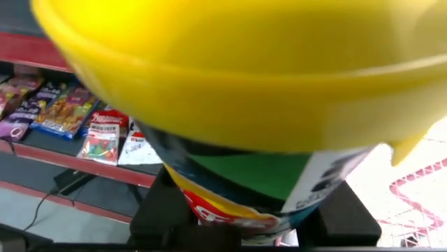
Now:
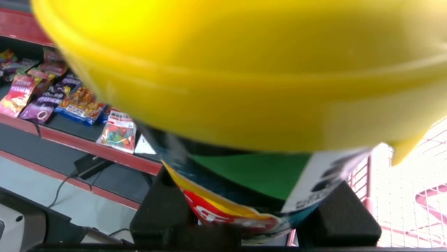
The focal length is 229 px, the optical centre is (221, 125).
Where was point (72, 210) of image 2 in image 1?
[54, 229]
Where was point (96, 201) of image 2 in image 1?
[80, 217]
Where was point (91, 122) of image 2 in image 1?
[70, 136]
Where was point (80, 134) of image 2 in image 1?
[59, 149]
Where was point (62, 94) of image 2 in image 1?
[37, 109]
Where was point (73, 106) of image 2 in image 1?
[50, 120]
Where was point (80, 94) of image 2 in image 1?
[57, 108]
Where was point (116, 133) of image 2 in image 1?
[98, 146]
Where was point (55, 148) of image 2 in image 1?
[32, 165]
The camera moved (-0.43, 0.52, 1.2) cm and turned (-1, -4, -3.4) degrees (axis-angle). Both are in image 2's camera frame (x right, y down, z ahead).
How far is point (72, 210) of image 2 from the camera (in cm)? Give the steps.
In image 1: (54, 229)
Lens distortion: small
Corrected for the turn = (54, 229) rotated by (1, 4, 3.4) degrees = (73, 210)
Disparity in x = 73 - 72 = 1 px, too small to triangulate
Depth by eye: about 111.8 cm
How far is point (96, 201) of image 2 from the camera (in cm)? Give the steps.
In image 1: (80, 217)
Lens distortion: small
Corrected for the turn = (80, 217) rotated by (1, 4, 3.4) degrees = (97, 201)
Disparity in x = 97 - 96 = 1 px, too small to triangulate
Depth by eye: about 112.2 cm
